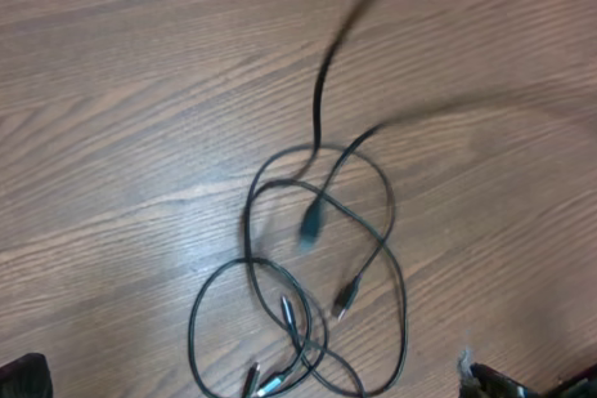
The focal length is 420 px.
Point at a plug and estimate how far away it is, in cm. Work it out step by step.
Location: (346, 295)
Opposite edges: (336, 317), (356, 275)
Apparent size = sqrt((356 - 336)^2 + (317 - 275)^2) = 47 px
Actual size: about 5.1 cm
Distance from the camera = focal length * actual size / apparent size = 420 * 5.1 / 47 = 45.6 cm
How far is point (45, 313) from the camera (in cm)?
38.7
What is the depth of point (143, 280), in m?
0.411
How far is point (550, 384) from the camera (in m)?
0.505
